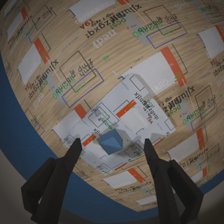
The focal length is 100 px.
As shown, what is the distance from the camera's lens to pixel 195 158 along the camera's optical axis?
7.67 inches

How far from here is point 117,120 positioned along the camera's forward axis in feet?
0.523

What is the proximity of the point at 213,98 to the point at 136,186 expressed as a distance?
299 millimetres

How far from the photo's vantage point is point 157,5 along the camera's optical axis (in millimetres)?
106

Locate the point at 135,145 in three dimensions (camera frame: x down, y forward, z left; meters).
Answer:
(0.057, 0.170, -0.041)

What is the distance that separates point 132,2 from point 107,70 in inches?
5.65

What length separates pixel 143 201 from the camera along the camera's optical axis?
0.276 metres

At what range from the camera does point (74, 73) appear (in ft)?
0.539

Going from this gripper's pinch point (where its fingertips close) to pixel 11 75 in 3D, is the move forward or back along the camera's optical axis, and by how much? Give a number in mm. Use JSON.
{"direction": "forward", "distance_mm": 31}

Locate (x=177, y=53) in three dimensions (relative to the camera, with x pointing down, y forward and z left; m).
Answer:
(-0.101, 0.133, -0.109)

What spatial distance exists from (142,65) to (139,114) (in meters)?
0.078

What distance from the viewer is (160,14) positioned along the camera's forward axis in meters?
0.112

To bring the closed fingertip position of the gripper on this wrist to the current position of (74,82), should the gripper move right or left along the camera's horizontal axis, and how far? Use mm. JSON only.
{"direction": "left", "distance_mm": 65}

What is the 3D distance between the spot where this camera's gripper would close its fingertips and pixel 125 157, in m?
0.055

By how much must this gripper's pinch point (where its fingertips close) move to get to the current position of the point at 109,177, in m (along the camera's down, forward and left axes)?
(0.120, 0.088, 0.008)

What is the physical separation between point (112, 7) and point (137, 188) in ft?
1.426

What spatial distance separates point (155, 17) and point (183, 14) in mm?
65

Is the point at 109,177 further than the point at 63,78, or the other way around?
the point at 109,177

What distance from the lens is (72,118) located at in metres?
0.190

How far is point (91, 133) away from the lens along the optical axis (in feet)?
0.563

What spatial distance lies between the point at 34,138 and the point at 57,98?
1902 millimetres

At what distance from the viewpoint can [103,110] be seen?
156 mm

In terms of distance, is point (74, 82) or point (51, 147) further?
point (51, 147)

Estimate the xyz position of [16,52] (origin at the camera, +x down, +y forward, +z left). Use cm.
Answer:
(-14.9, 15.7, 24.7)
